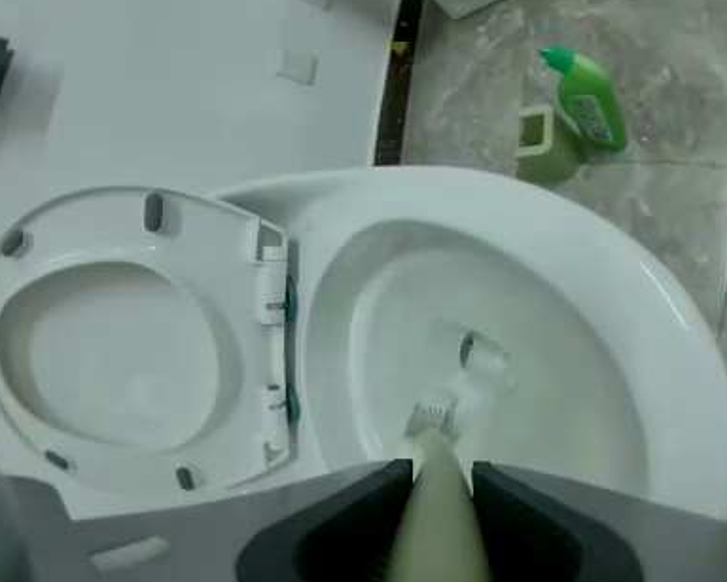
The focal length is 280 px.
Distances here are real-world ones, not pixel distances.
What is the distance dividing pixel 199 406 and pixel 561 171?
62.5 centimetres

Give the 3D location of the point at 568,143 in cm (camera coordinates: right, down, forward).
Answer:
(31.9, -25.8, 36.7)

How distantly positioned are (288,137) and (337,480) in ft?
2.423

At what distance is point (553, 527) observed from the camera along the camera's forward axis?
0.045 meters

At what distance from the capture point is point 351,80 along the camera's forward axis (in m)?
0.707

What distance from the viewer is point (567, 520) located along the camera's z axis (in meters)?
0.044

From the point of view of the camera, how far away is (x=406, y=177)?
0.204 m

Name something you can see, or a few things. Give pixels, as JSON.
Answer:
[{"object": "white ceramic toilet bowl", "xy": [656, 336]}]

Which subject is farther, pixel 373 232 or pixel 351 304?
pixel 351 304

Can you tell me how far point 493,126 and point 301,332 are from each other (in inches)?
23.04

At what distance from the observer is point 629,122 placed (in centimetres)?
30.8

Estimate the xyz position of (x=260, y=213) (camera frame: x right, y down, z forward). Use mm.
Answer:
(-116, -86, 322)

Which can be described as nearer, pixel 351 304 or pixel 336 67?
pixel 351 304

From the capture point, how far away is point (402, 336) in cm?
33.5

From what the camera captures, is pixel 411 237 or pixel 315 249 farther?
pixel 315 249

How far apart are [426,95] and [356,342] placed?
2.426 feet

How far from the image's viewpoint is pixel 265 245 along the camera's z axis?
0.320 metres

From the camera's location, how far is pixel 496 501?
7.1 cm
